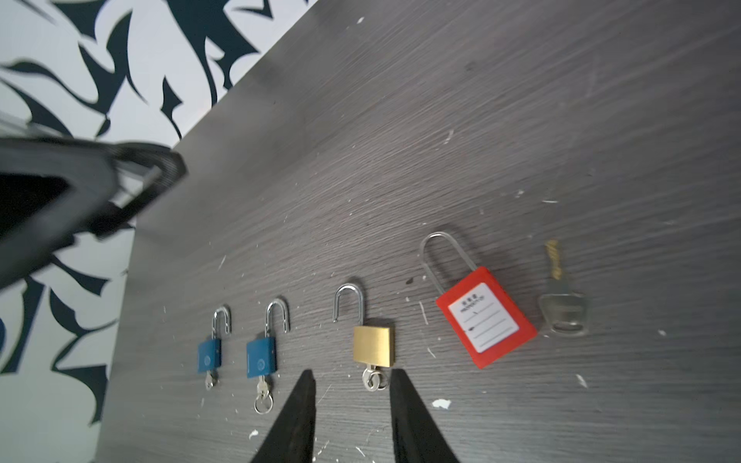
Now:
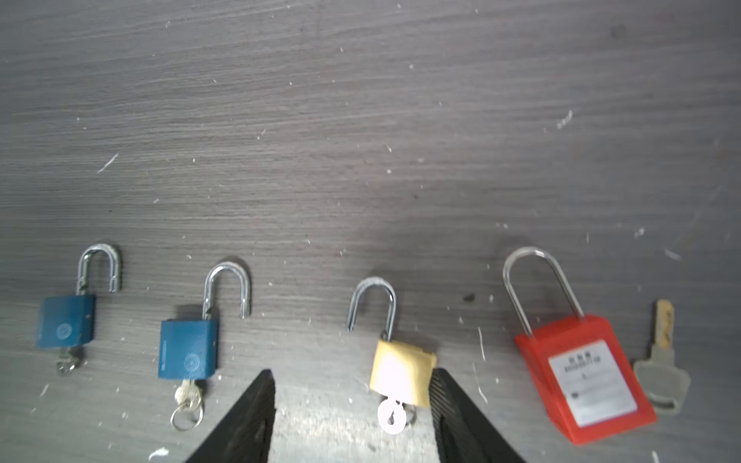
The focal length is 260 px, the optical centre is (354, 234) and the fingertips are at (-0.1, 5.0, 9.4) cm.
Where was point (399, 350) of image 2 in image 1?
[367, 330]
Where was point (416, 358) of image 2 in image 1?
[378, 333]
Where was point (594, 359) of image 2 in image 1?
[479, 298]
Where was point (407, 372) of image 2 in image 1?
[373, 344]
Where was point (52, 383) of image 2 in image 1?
[205, 397]
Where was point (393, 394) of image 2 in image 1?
[369, 361]
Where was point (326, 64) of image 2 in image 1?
[311, 165]
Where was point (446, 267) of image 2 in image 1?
[392, 264]
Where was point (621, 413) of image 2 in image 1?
[509, 334]
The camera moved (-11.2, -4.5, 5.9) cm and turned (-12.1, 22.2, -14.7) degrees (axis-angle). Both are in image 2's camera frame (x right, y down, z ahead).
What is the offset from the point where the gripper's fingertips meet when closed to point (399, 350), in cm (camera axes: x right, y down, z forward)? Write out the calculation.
In image 1: (367, 330)
Lens distortion: small
With the camera's turn undone = (367, 330) rotated by (12.1, -22.2, 14.7) degrees = (247, 263)
Disparity in x = 247 - 399 = -152 px
Pixels from centre = 247 - 354 = -107 px
Depth = (focal length * move right - pixels from centre * move ahead) / disparity = (260 * (-11.2) - (-107) * 5.9) / (-152) = (-2912 - (-631.3)) / (-152) = -2280.7 / (-152) = 15.0 cm
Right of the camera: about 2.6 cm
Down from the camera: about 6.3 cm
Offset = (right, down, depth) - fingertips = (2.6, 6.3, 15.0) - (-0.1, 5.0, 9.4) = (2.7, 1.3, 5.6) cm
Between the fingers? no
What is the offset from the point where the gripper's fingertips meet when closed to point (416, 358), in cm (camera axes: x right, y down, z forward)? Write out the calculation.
In image 1: (378, 333)
Lens distortion: small
With the camera's turn undone = (378, 333) rotated by (12.1, -22.2, 14.7) degrees = (258, 267)
Disparity in x = 258 - 416 = -158 px
Pixels from centre = 258 - 354 = -96 px
Depth = (focal length * move right - pixels from centre * move ahead) / disparity = (260 * (-11.2) - (-96) * 5.9) / (-158) = (-2912 - (-566.4)) / (-158) = -2345.6 / (-158) = 14.8 cm
Right of the camera: about 3.6 cm
Down from the camera: about 6.6 cm
Offset = (right, down, depth) - fingertips = (3.6, 6.6, 14.8) - (-0.1, 5.0, 9.4) = (3.7, 1.6, 5.4) cm
Between the fingers? no
